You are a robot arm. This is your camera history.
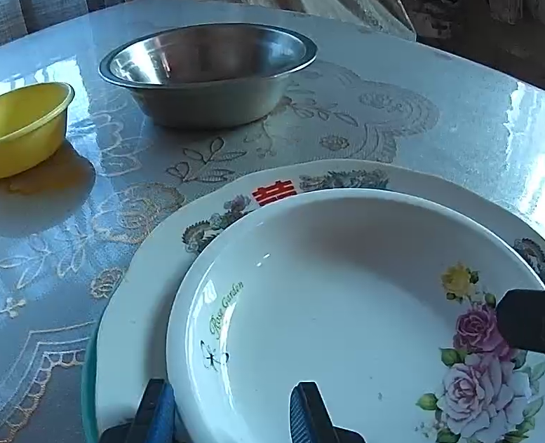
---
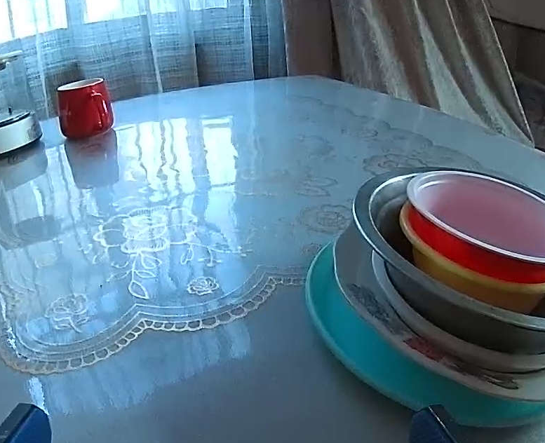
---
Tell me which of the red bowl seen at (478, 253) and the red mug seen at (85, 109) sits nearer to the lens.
the red bowl
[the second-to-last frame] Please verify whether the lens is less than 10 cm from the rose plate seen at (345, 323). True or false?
false
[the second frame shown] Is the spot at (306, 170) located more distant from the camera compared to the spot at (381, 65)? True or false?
false
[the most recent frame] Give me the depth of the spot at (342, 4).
111.1 cm
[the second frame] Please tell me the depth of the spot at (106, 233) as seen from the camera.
36.0 cm
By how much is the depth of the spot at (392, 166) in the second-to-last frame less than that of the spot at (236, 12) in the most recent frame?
99.1 cm
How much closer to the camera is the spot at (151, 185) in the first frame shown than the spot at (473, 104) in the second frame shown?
111.8 cm
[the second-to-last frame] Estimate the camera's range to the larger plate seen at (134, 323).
14.0 cm
